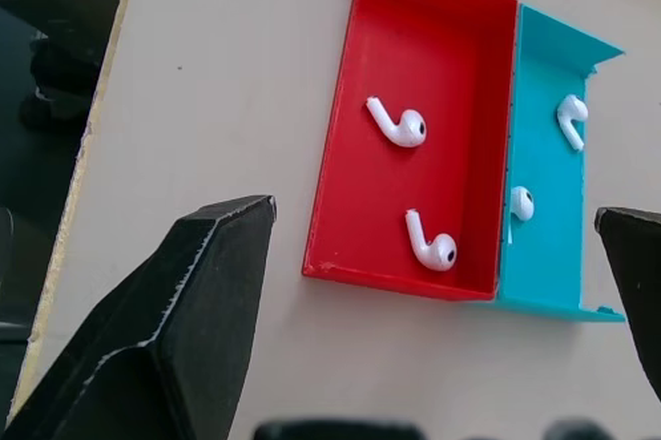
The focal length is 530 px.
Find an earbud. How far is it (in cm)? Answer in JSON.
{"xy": [438, 255], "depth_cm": 22.7}
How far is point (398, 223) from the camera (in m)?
0.235
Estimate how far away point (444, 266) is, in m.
0.228
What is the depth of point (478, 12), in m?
0.266
